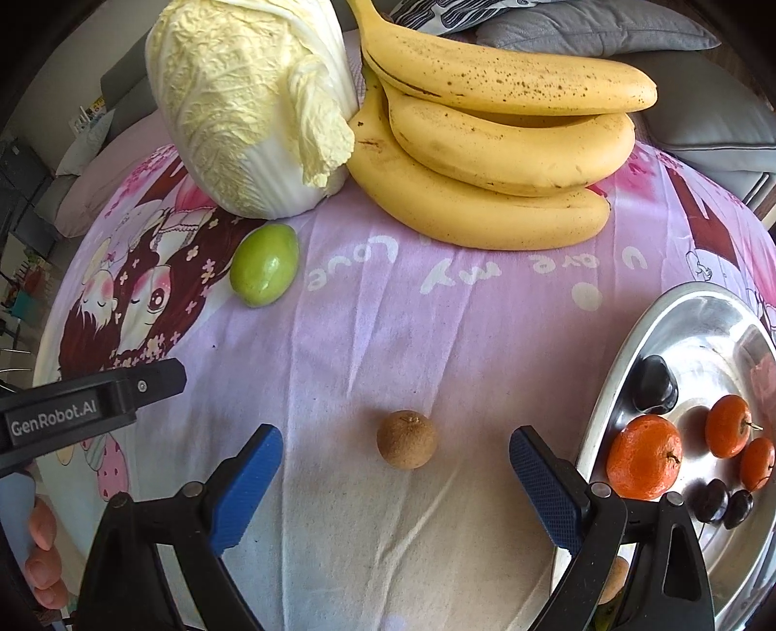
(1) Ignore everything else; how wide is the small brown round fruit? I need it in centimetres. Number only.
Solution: 2.5
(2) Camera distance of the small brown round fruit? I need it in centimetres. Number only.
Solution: 11.3
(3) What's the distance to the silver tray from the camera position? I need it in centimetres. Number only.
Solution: 9.7
